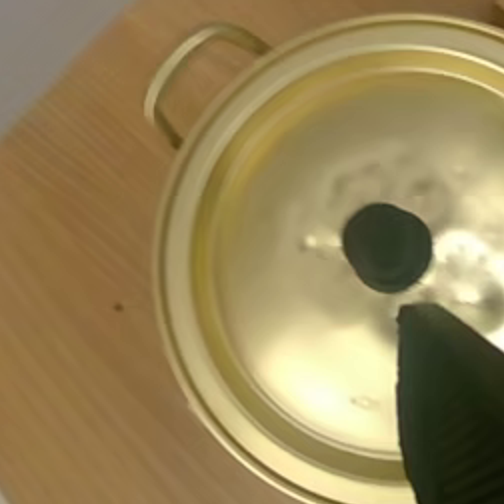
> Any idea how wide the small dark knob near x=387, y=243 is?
2.9 cm
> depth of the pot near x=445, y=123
26.8 cm
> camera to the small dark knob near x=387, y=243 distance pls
23.5 cm
